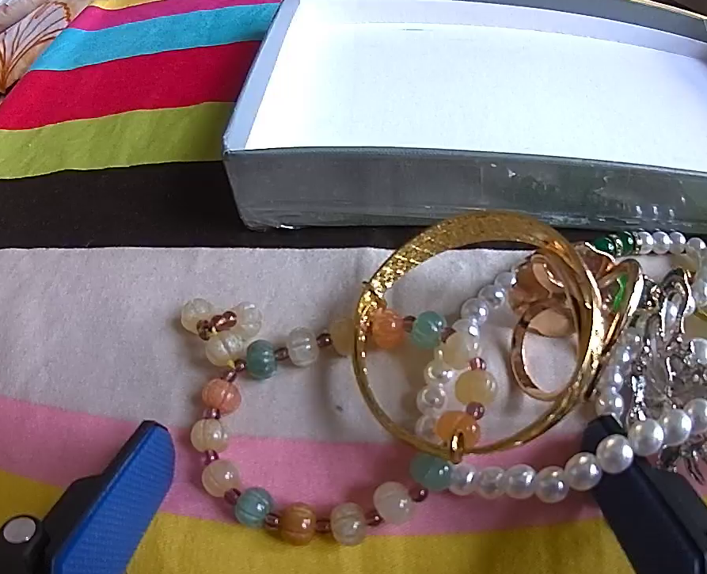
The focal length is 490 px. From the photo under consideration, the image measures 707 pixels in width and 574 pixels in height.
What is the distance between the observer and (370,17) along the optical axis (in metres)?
0.25

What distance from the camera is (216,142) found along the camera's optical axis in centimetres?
19.3

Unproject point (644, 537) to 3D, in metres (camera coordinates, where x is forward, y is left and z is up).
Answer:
(0.071, -0.054, -0.047)

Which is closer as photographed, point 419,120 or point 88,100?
point 419,120

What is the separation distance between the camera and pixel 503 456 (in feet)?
0.36

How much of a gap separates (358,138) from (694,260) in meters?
0.13

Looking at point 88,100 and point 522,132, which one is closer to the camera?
point 522,132

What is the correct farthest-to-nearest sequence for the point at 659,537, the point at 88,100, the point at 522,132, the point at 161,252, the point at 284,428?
the point at 88,100 → the point at 522,132 → the point at 161,252 → the point at 284,428 → the point at 659,537

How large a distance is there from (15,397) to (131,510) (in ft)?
0.24

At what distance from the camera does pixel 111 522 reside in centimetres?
7.8

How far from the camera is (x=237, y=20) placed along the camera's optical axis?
275mm

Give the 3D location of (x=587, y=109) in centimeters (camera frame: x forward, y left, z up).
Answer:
(19.5, -10.6, 8.2)

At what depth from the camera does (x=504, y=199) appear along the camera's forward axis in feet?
0.46

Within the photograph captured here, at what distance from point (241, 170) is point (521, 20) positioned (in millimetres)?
207

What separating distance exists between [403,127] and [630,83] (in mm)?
138

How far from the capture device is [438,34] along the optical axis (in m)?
0.24

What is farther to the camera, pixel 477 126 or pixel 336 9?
pixel 336 9

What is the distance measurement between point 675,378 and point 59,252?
0.683ft

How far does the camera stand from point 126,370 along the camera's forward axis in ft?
0.43

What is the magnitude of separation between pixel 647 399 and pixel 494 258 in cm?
6.4

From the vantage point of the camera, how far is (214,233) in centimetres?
16.1

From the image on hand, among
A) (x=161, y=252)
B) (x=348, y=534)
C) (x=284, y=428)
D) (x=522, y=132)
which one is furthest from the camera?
(x=522, y=132)

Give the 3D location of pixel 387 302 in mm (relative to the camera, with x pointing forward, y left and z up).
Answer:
(129, -9, -4)
